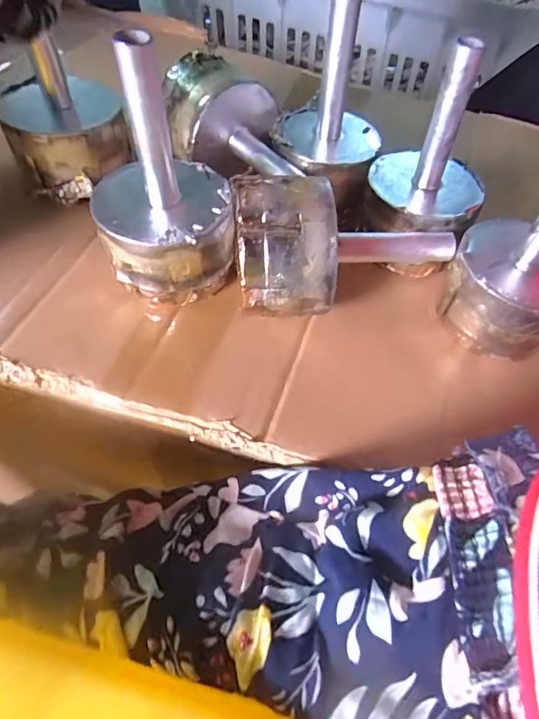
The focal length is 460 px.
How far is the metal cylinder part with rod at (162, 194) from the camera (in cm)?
20.1
